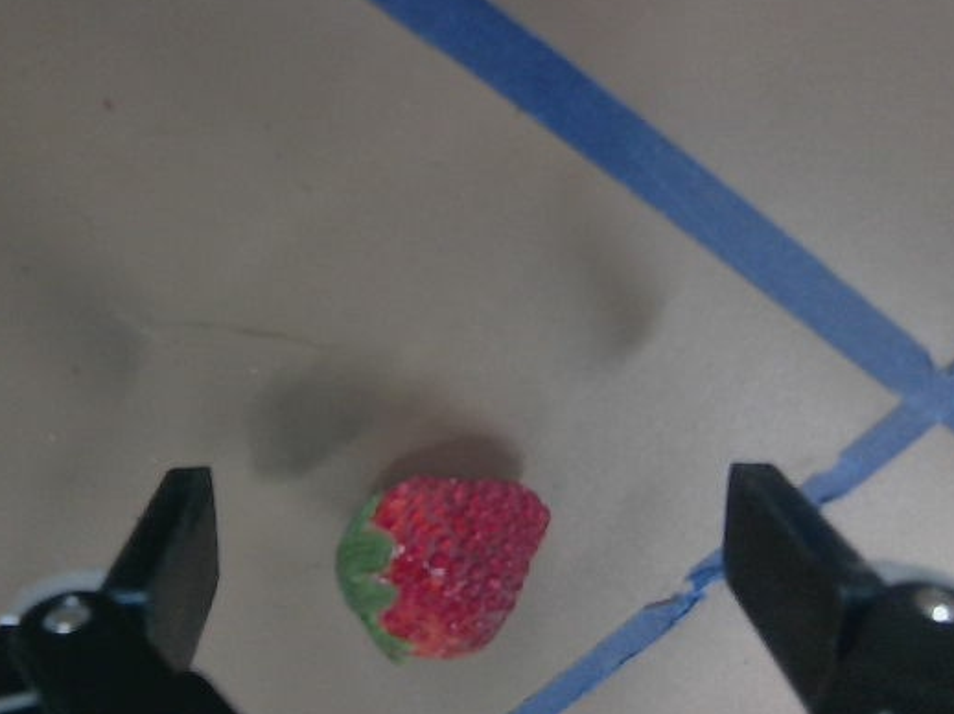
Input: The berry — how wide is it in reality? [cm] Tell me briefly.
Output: Around 3.4 cm across.
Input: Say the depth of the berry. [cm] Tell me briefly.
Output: About 14.3 cm.
